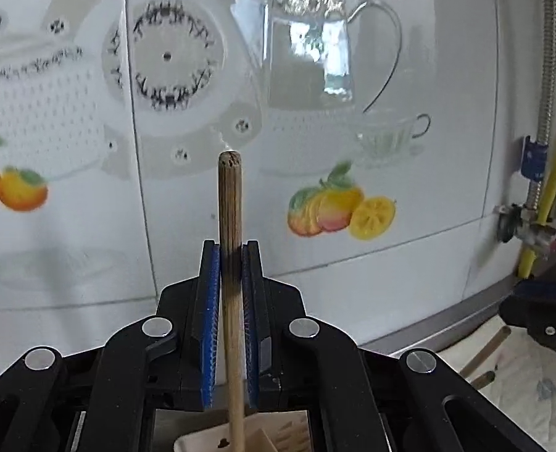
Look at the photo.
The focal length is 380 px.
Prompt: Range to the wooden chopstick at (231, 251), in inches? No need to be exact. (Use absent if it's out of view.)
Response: 5 inches

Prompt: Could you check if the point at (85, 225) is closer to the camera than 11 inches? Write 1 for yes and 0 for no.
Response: 1

